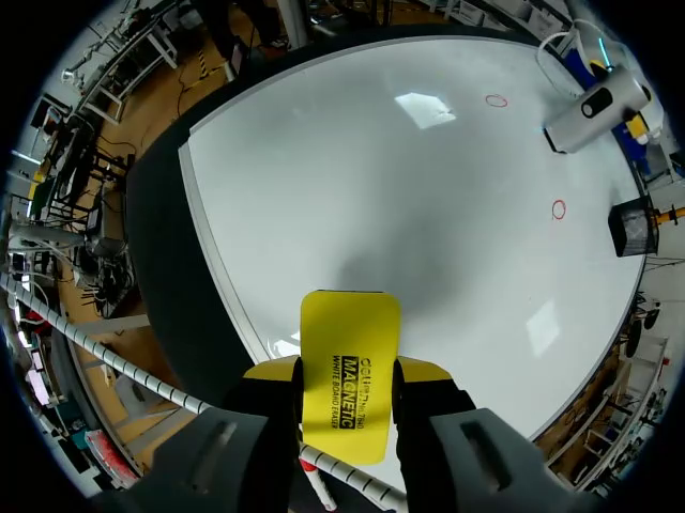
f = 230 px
From the camera, how far is the eraser at pixel (350, 374)?
It's 9.4 centimeters away.
How far from the camera would you say pixel (417, 182) is?
Depth: 18.3 centimeters.
Pixel (465, 208): less than 33 centimeters from camera?
yes
Do you think pixel (417, 377) or pixel (234, 99) is closer to the camera?
Pixel (417, 377), by the look of it.
Ranking pixel (260, 184) and pixel (349, 444) by distance from the camera, which comes out farther?
The more distant is pixel (260, 184).
Need depth of pixel (180, 184) from the camera.
Estimated at 19.7 centimeters.
